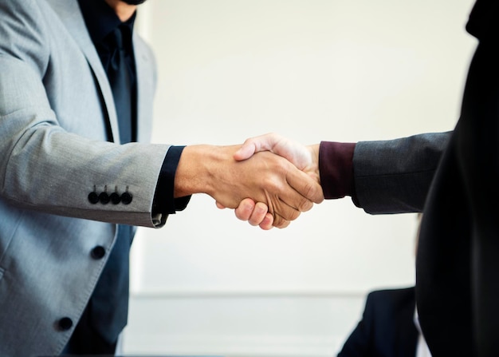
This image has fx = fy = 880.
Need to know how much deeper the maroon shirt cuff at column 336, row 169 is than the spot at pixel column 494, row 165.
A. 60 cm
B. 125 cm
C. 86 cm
A
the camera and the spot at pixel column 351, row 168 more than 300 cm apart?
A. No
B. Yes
A
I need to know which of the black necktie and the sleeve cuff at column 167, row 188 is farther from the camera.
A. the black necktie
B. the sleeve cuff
A
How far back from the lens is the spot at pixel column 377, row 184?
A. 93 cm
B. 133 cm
B
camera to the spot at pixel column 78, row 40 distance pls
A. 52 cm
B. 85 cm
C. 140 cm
C
